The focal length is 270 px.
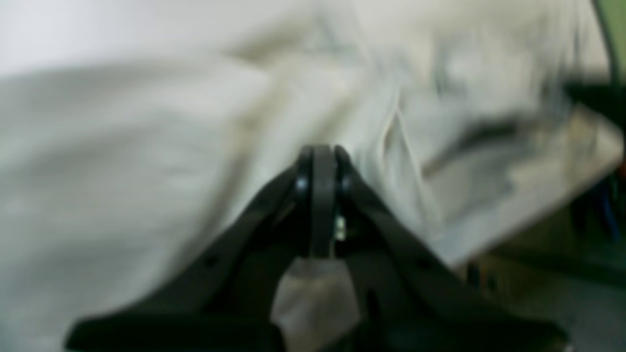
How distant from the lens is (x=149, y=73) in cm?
12.2

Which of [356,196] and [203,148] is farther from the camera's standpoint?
[203,148]

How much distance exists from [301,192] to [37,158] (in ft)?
0.37

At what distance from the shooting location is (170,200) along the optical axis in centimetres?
12.9

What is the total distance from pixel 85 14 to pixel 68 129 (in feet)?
0.16

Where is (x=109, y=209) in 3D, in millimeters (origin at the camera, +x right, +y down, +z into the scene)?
(-95, 14, 120)

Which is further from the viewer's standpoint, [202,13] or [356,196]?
[202,13]

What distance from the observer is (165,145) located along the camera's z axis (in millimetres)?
127

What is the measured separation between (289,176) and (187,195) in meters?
0.06

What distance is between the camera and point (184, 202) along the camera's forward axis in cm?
13.1

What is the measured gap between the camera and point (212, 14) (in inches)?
5.06

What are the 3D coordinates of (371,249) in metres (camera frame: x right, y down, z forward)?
(0.016, 0.021, 0.079)

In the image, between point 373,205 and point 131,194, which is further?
point 131,194

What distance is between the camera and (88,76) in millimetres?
112

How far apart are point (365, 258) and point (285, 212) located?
29mm

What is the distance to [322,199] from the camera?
9.4 cm

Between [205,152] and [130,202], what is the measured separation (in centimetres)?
4.0

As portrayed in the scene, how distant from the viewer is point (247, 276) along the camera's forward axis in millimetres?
68

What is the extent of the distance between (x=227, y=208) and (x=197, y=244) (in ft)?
0.07

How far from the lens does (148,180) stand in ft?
0.41

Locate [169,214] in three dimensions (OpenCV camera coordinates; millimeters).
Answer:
(-73, 17, 129)
